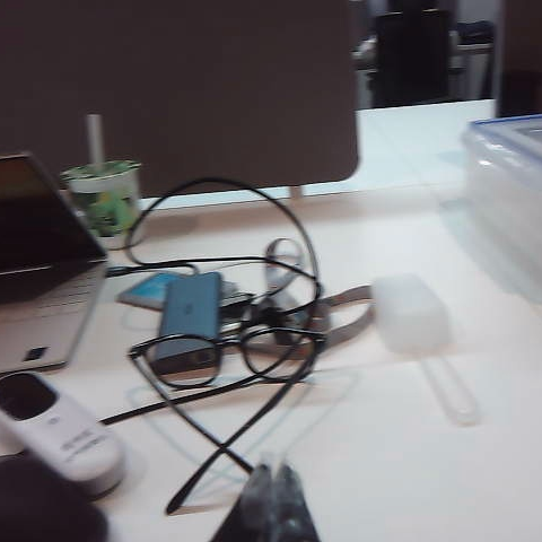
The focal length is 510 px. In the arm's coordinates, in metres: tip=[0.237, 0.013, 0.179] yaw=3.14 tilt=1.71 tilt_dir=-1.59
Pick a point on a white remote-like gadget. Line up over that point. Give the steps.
White remote-like gadget: at (53, 422)
Spot straight below the gripper: below the picture
Offset right in the picture ≈ -0.179 m
Offset up in the picture ≈ 0.184 m
Picture right, in the arm's axes = (cos(yaw), sin(yaw)) = (cos(3.14), sin(3.14)) = (-1.000, 0.002)
Picture up, in the arm's axes = (-sin(yaw), cos(yaw)) = (-0.002, -1.000)
Move = offset right × picture right + offset up × picture up = -0.179 × (-1.000, 0.002) + 0.184 × (-0.002, -1.000) = (0.179, -0.184) m
Goal = tip + move = (0.237, 0.013) + (0.179, -0.184) = (0.416, -0.171) m
Distance to move = √(0.179² + (-0.184)²) = 0.257 m
Already lined up (within 0.02 m)? 0.257 ≥ 0.02, so no
